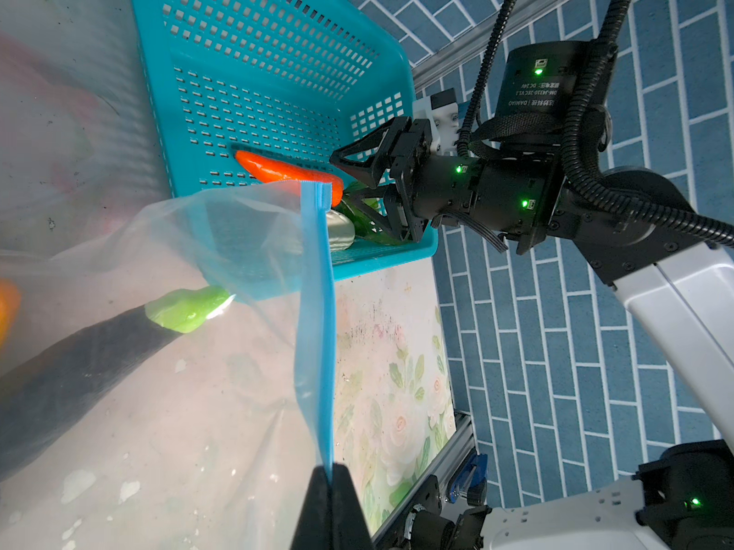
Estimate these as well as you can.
So how far away from us is the ribbed black hose @ [662, 218] in this picture in inches? Tell me briefly.
Its depth is about 8.5 in.

Tell me how far into the scene the spot at pixel [540, 277] sits, measured from the camera. Give it in inches. Tell me briefly.
Its depth is about 25.9 in.

How far back is the spot at pixel [487, 266] relative to the spot at pixel [367, 69], as seen by the camera in inches? Tell me briefly.
Roughly 11.0 in.

I'd like the distance from the camera to the spot at pixel [611, 346]. Give it in inches. Tell me briefly.
Roughly 23.7 in from the viewpoint.

camera distance: the spot at pixel [339, 493] less than the spot at pixel [200, 140]? Write 1 for yes and 0 for no.
1

Estimate depth: the spot at pixel [149, 420]. Give it in inches. Tell me briefly.
Depth: 8.8 in.

How far apart, point to point, are the spot at pixel [487, 266] and the ribbed black hose @ [662, 218] in inches? Tell me briefly.
I'd say 19.8 in.

